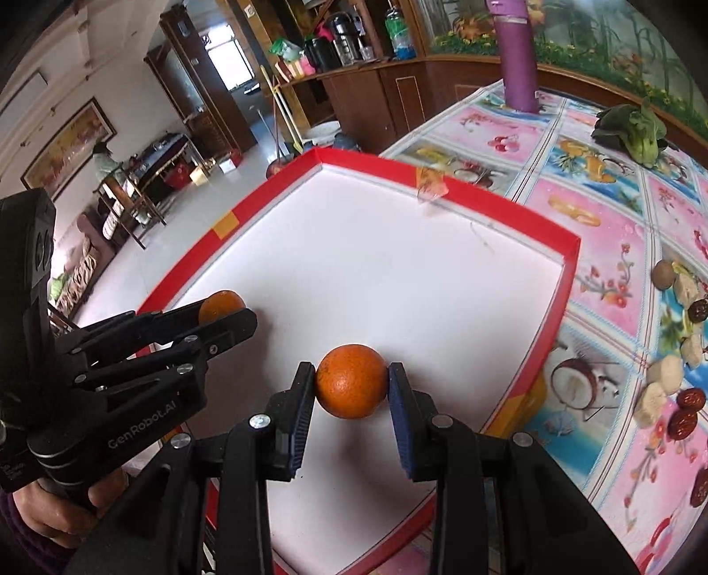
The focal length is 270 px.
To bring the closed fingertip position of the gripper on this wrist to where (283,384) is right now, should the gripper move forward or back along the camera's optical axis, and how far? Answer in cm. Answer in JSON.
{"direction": "forward", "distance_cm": 2.2}

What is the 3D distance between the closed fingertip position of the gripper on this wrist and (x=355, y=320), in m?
0.04

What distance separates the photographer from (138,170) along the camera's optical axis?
7.273 ft

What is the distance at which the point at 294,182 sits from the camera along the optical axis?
26.0 cm

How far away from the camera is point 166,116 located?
9.526 ft

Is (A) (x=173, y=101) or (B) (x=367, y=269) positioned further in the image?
(A) (x=173, y=101)

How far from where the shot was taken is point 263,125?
3.24 metres

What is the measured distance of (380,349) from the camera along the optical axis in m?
0.15

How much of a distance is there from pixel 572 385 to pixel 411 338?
3.97 inches

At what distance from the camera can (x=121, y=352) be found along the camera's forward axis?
0.387 ft

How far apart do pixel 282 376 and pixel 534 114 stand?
48.6 cm

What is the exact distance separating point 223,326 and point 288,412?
0.07 m

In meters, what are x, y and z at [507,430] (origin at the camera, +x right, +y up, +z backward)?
(0.064, -0.054, -0.089)

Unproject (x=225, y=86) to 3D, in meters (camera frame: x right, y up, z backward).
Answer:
(-1.529, 2.584, -2.297)

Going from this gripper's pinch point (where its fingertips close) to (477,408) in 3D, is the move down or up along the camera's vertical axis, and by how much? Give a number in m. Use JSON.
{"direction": "down", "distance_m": 0.018}

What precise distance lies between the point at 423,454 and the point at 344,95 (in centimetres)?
164.7

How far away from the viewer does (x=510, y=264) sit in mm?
157

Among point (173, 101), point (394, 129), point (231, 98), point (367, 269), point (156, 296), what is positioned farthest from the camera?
point (173, 101)

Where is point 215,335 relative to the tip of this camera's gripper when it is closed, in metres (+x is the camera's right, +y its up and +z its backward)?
(-0.073, 0.017, -0.001)

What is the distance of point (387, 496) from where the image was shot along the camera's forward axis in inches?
4.15

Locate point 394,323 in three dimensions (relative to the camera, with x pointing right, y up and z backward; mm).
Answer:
(25, -14, -156)

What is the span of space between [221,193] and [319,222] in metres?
2.68

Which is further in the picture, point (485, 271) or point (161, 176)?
point (161, 176)

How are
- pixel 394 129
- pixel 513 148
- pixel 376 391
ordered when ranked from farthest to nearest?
pixel 394 129 → pixel 513 148 → pixel 376 391

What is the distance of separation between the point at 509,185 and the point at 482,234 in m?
0.09

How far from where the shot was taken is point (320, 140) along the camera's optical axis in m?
1.49
